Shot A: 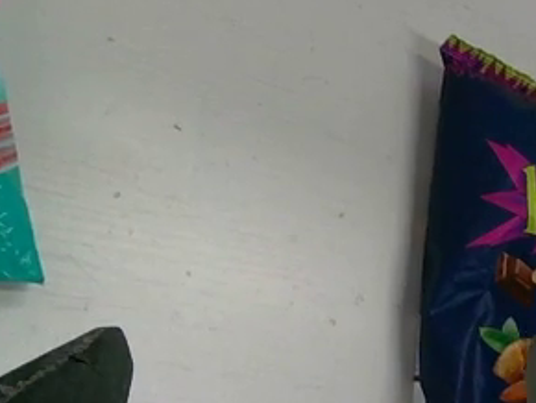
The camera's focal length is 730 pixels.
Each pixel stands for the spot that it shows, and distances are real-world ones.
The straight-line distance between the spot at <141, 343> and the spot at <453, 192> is 175 mm.
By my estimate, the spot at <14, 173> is 287 mm from the camera.
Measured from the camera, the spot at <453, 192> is 376 mm away.
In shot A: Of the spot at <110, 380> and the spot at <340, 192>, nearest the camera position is the spot at <110, 380>.
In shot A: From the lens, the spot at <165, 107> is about 347 mm away.
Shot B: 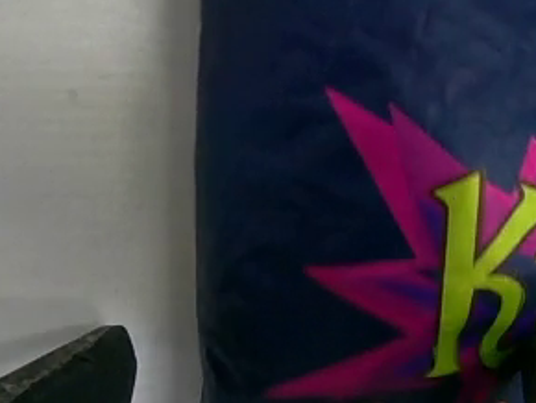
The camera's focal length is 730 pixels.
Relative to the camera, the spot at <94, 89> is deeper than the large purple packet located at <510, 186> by 27 mm.
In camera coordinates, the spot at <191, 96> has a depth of 152 mm.
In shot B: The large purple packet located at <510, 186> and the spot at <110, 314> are 91 mm apart.
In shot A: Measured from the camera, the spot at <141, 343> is 325 mm away.
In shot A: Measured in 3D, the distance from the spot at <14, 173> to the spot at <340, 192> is 164 mm.
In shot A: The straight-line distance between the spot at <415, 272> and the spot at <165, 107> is 159 mm.
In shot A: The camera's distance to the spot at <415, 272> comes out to 395 mm.
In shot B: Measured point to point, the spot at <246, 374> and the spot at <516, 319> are 51 mm apart.
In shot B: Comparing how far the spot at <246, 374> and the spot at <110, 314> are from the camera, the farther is the spot at <110, 314>.
